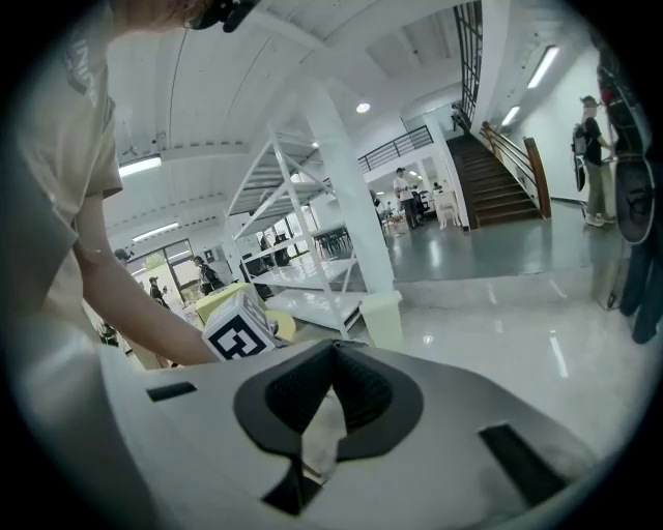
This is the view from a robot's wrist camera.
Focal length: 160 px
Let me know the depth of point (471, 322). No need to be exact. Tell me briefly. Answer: Depth: 1.0 m.
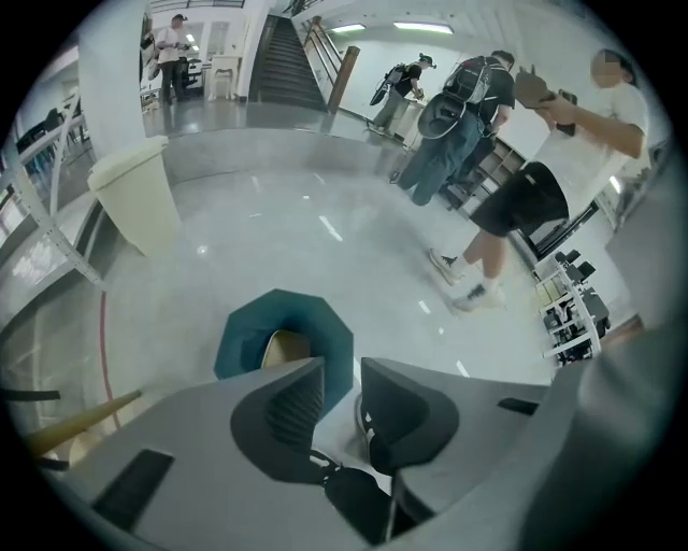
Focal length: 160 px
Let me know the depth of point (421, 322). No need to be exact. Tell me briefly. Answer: Depth: 0.8 m.
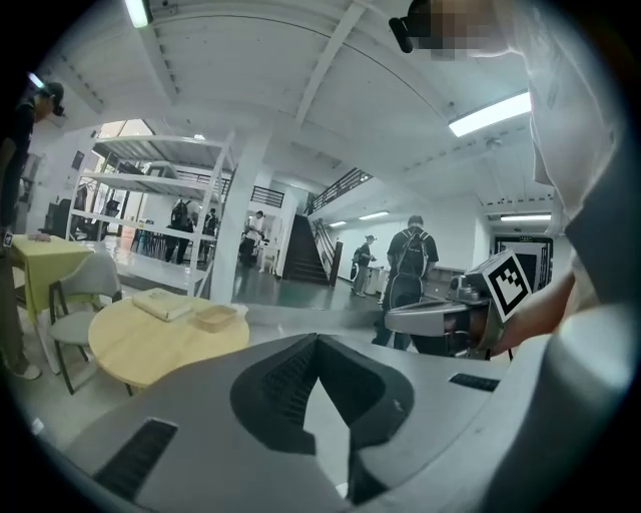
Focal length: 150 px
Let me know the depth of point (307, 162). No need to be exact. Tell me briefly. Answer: Depth: 6.1 m.
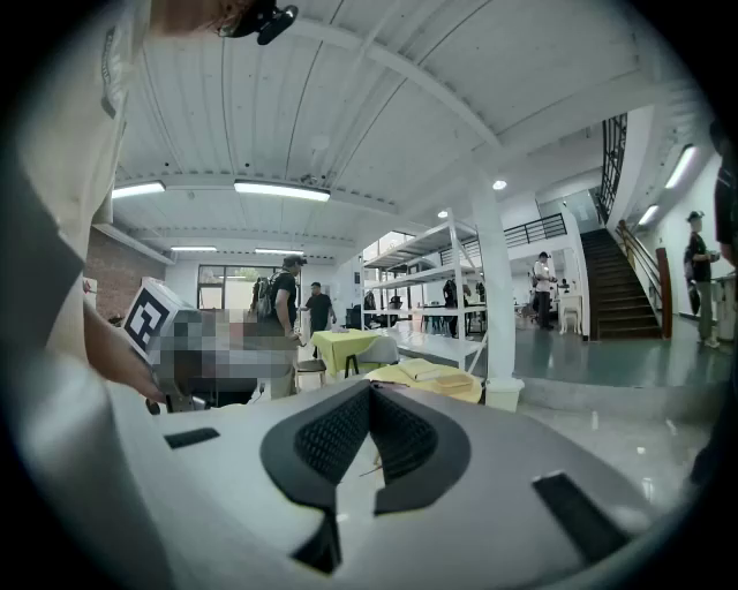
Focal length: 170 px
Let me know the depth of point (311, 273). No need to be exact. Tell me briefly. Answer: Depth: 5.5 m.
